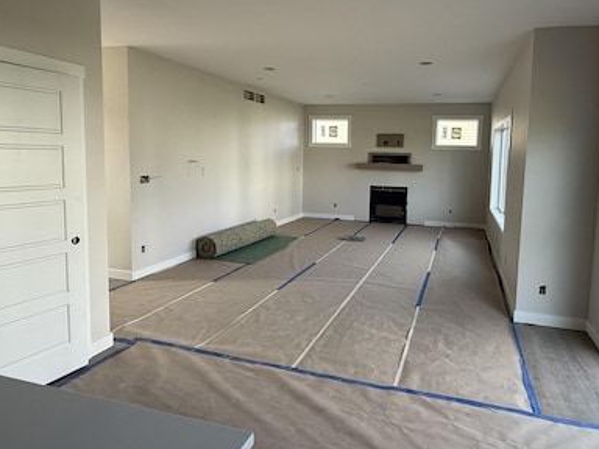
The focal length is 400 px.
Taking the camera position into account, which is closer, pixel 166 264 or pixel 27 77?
pixel 27 77

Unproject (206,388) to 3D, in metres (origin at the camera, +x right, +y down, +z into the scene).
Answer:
(-0.57, 1.06, 2.83)

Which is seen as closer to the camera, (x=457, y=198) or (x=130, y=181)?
(x=130, y=181)

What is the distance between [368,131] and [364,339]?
20.4ft

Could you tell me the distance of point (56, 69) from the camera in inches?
110

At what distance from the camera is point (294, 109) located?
8803 millimetres

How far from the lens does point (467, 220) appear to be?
824cm

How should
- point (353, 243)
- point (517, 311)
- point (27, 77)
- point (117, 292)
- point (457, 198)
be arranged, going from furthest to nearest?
point (457, 198)
point (353, 243)
point (117, 292)
point (517, 311)
point (27, 77)

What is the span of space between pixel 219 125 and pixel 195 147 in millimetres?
682

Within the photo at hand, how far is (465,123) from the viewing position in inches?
314

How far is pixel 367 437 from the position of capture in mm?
2266

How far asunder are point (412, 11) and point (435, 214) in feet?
20.0

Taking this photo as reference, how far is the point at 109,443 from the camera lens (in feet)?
3.28

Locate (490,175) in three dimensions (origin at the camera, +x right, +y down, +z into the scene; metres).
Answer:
(3.83, -0.98, 7.41)

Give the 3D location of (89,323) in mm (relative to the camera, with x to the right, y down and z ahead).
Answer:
(-1508, 709, 3289)

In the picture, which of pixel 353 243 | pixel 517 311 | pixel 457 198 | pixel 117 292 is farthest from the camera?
pixel 457 198

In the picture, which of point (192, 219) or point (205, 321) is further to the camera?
point (192, 219)

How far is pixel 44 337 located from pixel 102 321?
490 millimetres

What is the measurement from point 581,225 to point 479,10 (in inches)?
81.9

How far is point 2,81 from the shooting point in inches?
99.5

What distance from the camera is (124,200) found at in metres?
4.99

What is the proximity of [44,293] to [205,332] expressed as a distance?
4.00ft

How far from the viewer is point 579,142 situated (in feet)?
10.4
